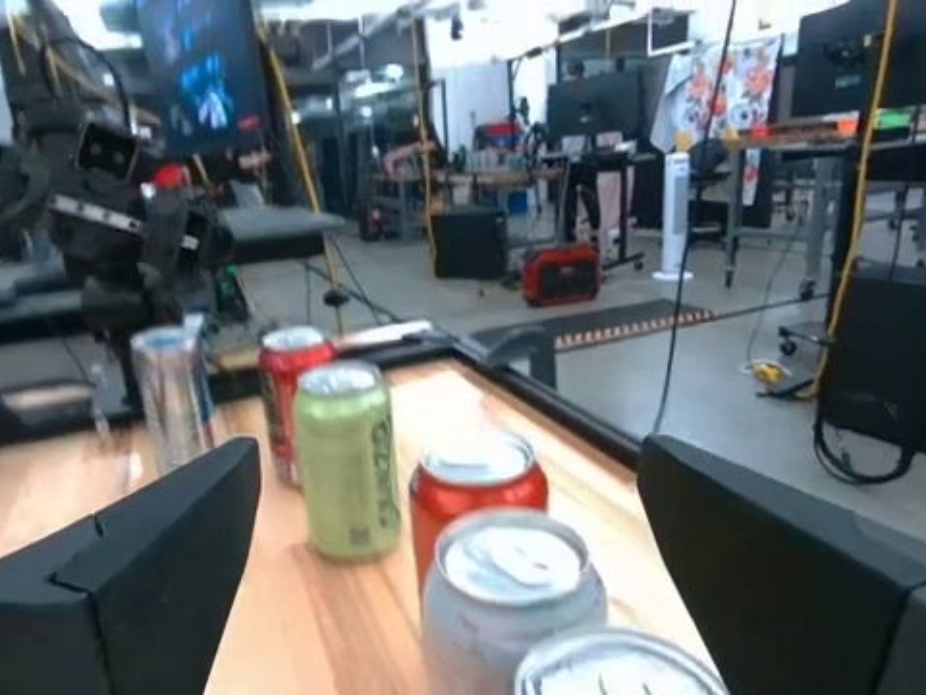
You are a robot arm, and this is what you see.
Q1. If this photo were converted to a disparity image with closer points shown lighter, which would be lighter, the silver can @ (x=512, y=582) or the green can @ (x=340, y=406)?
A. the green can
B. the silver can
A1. B.

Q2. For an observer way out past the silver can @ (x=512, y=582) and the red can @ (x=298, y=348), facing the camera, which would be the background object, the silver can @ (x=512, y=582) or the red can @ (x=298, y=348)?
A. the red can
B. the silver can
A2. B.

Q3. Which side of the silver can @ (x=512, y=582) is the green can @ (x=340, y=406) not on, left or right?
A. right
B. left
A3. A.

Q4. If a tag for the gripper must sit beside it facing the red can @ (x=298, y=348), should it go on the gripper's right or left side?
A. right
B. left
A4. B.

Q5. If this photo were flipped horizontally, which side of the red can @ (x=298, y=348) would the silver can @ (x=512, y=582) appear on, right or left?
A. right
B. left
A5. B.

